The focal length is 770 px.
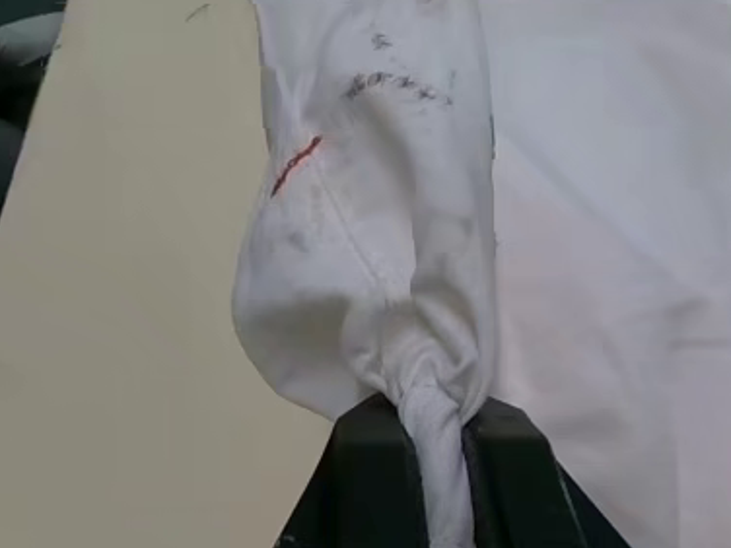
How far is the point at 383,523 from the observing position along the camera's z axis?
64 millimetres

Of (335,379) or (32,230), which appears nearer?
(335,379)

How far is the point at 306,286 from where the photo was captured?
102 millimetres

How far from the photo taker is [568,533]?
64 mm

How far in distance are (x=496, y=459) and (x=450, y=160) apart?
47mm

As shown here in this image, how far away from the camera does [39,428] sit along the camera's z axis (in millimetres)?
190

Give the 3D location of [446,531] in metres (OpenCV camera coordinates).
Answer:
(0.007, 0.023, 0.068)

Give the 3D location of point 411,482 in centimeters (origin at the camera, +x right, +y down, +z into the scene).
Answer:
(0.4, 1.9, 6.8)

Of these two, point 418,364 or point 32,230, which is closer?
point 418,364

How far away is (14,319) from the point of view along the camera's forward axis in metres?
0.204

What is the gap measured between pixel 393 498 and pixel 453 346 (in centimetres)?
2.5

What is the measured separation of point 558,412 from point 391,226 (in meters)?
0.039

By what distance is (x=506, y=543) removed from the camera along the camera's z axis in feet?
0.207

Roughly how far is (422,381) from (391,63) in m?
0.057

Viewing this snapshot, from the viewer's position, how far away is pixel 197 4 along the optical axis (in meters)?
0.259

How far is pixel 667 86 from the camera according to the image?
0.597ft

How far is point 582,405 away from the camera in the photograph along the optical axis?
0.115 meters

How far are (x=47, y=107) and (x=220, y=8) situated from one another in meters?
0.065

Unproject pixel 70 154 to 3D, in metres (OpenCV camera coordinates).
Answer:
(-0.088, -0.036, 0.230)
